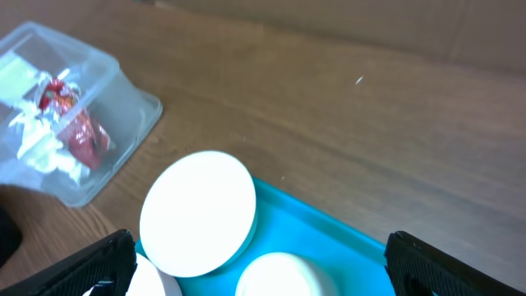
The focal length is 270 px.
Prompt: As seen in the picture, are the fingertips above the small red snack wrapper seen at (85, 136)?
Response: No.

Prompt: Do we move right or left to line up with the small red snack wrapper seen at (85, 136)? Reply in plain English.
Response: Left, no doubt.

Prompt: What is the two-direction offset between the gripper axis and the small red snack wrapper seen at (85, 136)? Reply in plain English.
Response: You'd move 20.9 cm to the left and 4.8 cm down.

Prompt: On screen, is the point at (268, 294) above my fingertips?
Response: No.

